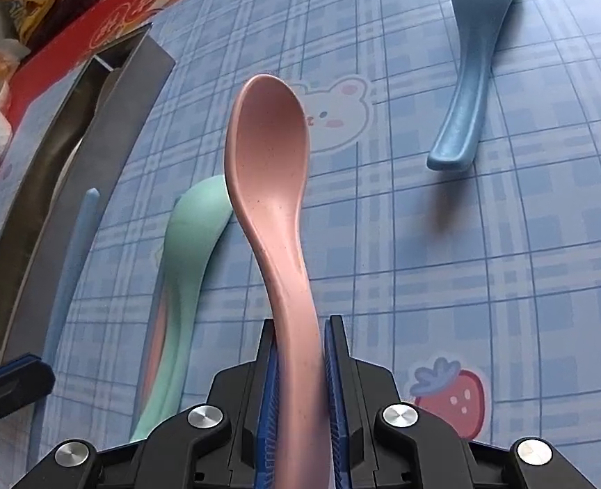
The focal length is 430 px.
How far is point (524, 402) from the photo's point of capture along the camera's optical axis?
118 millimetres

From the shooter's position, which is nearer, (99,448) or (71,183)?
(99,448)

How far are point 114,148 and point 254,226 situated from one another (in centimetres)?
20.7

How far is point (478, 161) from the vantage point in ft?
0.52

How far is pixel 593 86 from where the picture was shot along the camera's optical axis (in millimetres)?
141

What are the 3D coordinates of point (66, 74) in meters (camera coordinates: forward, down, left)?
(0.489, -0.228, 0.319)

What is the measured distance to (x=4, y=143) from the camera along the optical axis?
0.50 m

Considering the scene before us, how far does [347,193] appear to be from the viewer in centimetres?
18.4

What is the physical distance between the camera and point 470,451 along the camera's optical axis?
68mm

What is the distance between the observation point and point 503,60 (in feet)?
0.55

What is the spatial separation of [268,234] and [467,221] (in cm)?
7.8

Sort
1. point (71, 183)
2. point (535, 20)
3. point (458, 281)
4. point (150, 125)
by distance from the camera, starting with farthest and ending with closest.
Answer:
point (150, 125)
point (71, 183)
point (535, 20)
point (458, 281)

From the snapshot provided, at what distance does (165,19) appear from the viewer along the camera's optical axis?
1.243ft

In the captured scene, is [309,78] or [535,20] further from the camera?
[309,78]

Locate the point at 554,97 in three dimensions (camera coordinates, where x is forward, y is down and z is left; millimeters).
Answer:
(150, -61, -106)

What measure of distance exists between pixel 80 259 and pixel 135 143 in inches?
3.70

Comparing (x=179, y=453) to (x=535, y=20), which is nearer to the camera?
(x=179, y=453)

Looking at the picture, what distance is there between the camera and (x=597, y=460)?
0.318 feet

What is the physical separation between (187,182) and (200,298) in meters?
0.08

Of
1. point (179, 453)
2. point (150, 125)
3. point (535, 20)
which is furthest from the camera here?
point (150, 125)

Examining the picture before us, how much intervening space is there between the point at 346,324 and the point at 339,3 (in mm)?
202

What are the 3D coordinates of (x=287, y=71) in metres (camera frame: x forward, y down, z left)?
(0.239, -0.102, 0.008)

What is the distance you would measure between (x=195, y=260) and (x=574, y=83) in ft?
0.62
